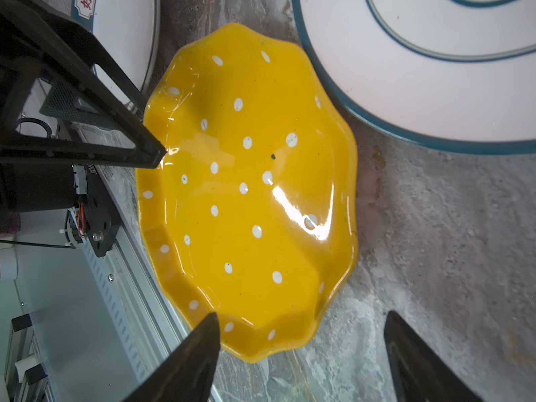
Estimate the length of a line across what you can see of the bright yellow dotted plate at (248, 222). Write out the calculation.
True size ≈ 18.7 cm
Edge pixels: (246, 27), (247, 361)
Apparent size = √((247 − 246)² + (361 − 27)²) = 334 px
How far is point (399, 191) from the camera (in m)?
0.115
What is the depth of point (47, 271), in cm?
42.5
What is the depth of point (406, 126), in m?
0.096
